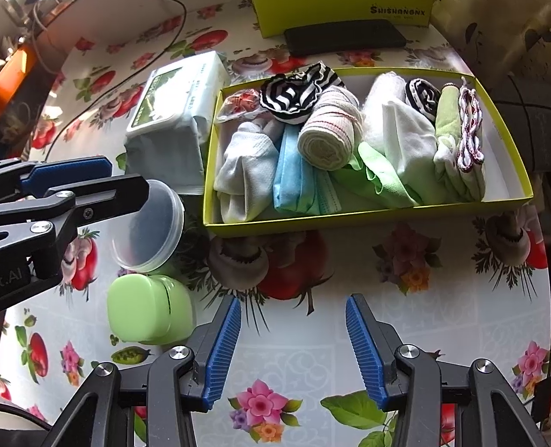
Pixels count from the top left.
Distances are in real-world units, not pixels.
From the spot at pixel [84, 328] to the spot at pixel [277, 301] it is 9.1 inches.
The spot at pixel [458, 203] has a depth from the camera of 6.2 inches.
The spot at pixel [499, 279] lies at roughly 6.4 inches from the camera.
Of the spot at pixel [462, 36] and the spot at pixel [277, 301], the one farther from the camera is the spot at pixel [462, 36].
